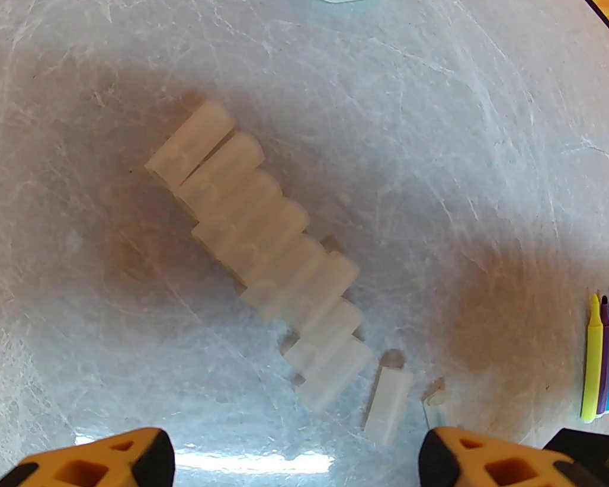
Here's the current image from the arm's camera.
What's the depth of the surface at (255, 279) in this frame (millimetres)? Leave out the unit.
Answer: 155
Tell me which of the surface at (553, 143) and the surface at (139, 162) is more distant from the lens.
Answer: surface at (553, 143)
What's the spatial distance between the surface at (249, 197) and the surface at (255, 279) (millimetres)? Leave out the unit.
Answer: 32
